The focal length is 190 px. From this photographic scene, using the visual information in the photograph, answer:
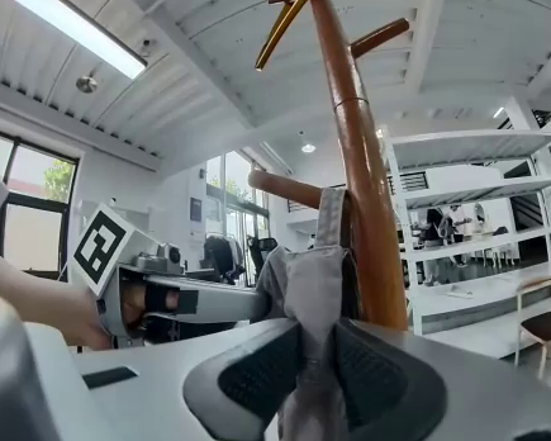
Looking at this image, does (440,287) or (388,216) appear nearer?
(388,216)

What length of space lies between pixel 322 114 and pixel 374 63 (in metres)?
0.79

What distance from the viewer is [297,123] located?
2.16 m

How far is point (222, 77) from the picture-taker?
1739 millimetres

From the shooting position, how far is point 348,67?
14.4 cm

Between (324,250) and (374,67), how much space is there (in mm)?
2333

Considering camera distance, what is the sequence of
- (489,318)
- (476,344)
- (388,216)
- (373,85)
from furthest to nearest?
(373,85) → (489,318) → (476,344) → (388,216)

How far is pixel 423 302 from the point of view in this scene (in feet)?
3.47

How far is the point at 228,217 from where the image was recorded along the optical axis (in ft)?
16.82

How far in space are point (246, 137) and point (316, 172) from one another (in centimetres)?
365.8

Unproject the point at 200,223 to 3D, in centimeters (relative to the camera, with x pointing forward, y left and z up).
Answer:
(405.6, 157.6, -6.2)

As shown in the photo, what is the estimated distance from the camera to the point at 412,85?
1451mm

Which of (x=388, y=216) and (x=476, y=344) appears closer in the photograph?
(x=388, y=216)

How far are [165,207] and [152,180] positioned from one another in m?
0.50

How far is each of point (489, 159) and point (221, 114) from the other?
3.17 meters

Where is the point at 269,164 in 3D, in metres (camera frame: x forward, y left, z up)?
(6.043, 0.234, 1.786)

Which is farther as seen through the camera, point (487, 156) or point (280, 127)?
point (280, 127)

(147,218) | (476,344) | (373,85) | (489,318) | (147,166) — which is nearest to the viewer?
(476,344)

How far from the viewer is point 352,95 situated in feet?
0.45

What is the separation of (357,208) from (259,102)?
2.46 m

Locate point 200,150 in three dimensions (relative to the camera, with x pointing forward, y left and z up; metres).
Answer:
(2.777, 1.129, 1.026)

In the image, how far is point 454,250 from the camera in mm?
901

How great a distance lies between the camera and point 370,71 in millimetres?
1563
